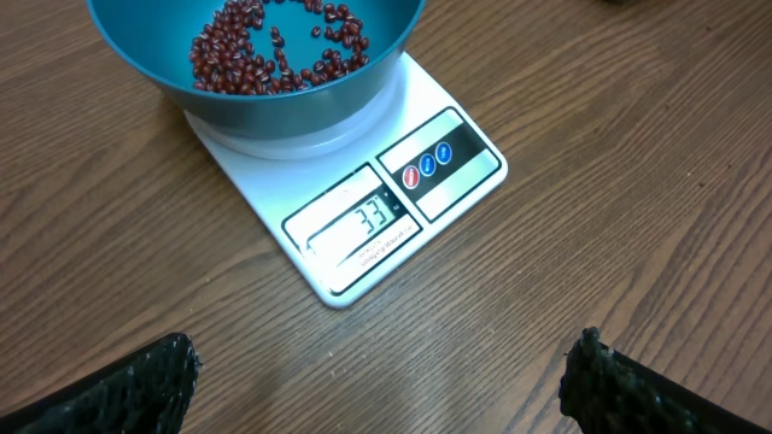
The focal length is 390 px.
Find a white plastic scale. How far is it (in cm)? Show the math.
Location: (355, 188)
Edge pixels: (260, 216), (435, 83)
Size in pixels = sqrt((435 - 260)**2 + (216 - 83)**2) = 220 px
Real size ~ 14.9 cm
Depth = focal length * real size / size in pixels = 390 * 14.9 / 220 = 26.4 cm
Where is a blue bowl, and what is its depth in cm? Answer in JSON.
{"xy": [148, 28], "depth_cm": 21.4}
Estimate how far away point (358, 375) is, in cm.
22.4
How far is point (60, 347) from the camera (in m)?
0.219
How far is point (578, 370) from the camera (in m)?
0.092
